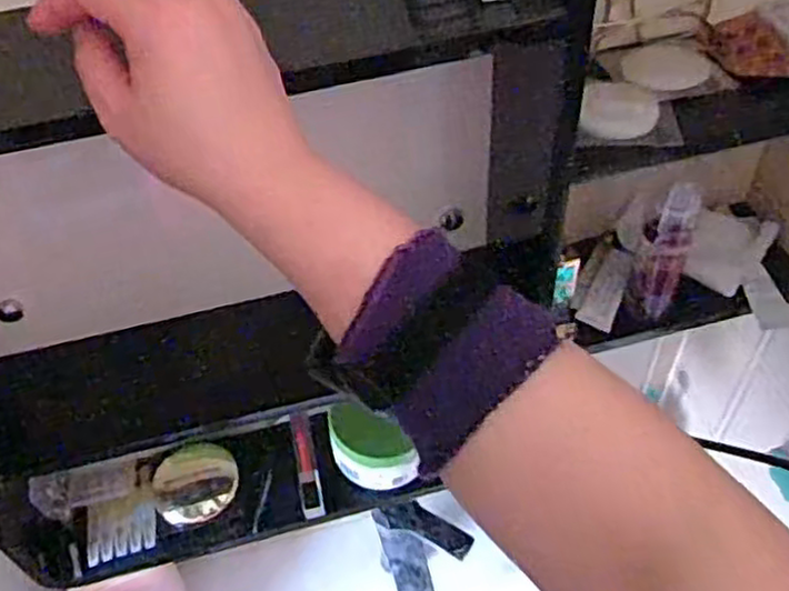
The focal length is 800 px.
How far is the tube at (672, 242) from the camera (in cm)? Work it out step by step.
Edges: (685, 182), (645, 318)
Real size: about 10.3 cm
Size in the image = sqrt((685 - 645)^2 + (318 - 182)^2) = 142 px
Depth = focal length * real size / size in the image = 800 * 10.3 / 142 = 58.0 cm
